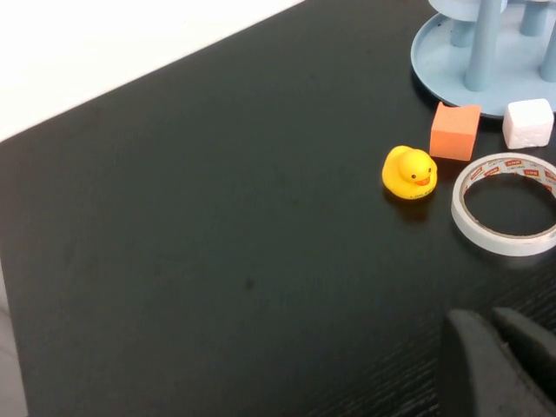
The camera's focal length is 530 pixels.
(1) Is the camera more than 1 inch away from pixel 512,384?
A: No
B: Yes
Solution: B: Yes
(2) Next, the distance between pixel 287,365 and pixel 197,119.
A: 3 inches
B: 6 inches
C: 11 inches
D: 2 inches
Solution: C: 11 inches
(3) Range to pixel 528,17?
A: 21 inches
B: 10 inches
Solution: A: 21 inches
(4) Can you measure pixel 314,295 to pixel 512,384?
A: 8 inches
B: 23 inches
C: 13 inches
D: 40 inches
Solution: C: 13 inches
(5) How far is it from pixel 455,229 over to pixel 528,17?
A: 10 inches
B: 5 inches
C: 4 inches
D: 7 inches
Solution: A: 10 inches
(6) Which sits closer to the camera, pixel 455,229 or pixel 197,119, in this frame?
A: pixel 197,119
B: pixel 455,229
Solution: B: pixel 455,229
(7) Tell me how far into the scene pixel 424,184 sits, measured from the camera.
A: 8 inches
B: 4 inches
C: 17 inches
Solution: C: 17 inches
